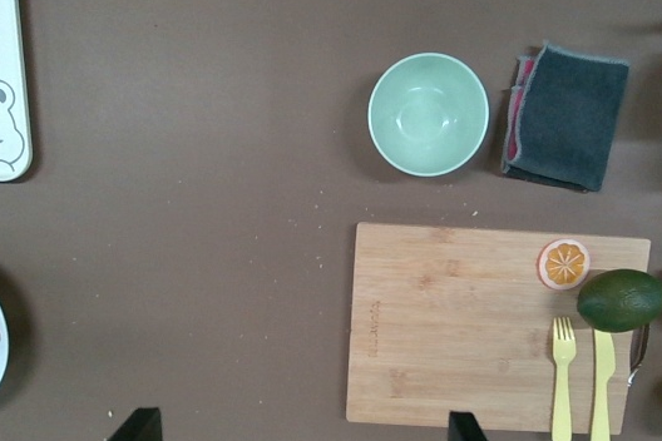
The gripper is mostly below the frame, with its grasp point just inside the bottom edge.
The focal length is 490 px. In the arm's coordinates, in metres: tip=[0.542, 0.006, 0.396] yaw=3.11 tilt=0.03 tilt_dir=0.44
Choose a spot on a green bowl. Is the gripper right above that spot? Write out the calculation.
Green bowl: pixel (429, 105)
Spot straight below the gripper: (339, 253)
Offset right in the image ≈ 0.098 m
Offset up in the image ≈ 0.159 m
Image right, in the arm's axes = (cos(yaw), sin(yaw)) = (cos(3.11), sin(3.11)) = (-1.000, 0.032)
Image up, in the arm's axes = (-sin(yaw), cos(yaw)) = (-0.032, -1.000)
Move = offset right × image right + offset up × image up = 0.098 × (-1.000, 0.032) + 0.159 × (-0.032, -1.000) = (-0.103, -0.156) m
New position = tip + move = (0.542, 0.006) + (-0.103, -0.156) = (0.439, -0.150) m
Length of the move = √((-0.103)² + (-0.156)²) = 0.187 m
Lined up (within 0.02 m)? 0.187 ≥ 0.02, so no
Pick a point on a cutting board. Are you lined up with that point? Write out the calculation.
Cutting board: pixel (454, 310)
Spot straight below the gripper: (339, 253)
Offset right in the image ≈ 0.130 m
Offset up in the image ≈ -0.065 m
Image right, in the arm's axes = (cos(yaw), sin(yaw)) = (cos(3.11), sin(3.11)) = (-1.000, 0.032)
Image up, in the arm's axes = (-sin(yaw), cos(yaw)) = (-0.032, -1.000)
Move = offset right × image right + offset up × image up = 0.130 × (-1.000, 0.032) + (-0.065) × (-0.032, -1.000) = (-0.128, 0.069) m
New position = tip + move = (0.542, 0.006) + (-0.128, 0.069) = (0.414, 0.075) m
Length of the move = √((-0.128)² + 0.069²) = 0.145 m
Lined up (within 0.02 m)? 0.145 ≥ 0.02, so no
